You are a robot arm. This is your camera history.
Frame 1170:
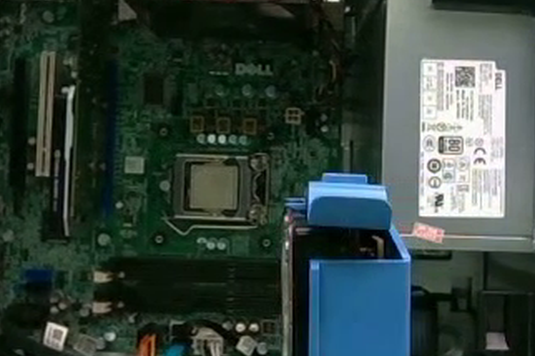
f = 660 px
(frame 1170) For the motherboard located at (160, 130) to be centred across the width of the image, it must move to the right.
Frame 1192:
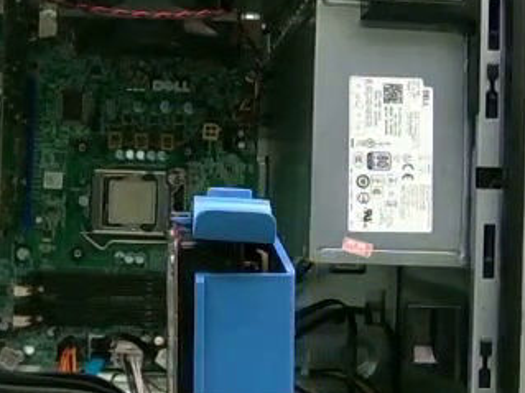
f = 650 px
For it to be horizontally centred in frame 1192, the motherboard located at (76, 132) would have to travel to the right.
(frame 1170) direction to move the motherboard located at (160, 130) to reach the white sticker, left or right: right
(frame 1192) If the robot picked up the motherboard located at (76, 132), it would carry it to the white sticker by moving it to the right in the frame.
